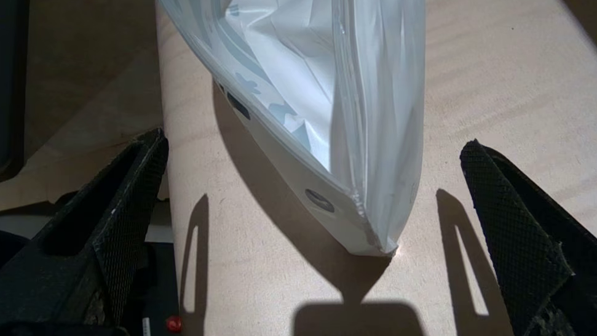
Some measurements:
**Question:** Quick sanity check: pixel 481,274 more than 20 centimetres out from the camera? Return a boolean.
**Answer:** false

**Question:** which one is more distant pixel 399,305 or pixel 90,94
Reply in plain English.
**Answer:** Pixel 90,94.

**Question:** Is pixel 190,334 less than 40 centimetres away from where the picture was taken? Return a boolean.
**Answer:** true

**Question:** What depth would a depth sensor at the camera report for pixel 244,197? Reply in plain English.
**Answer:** I'd estimate 17.0 centimetres.

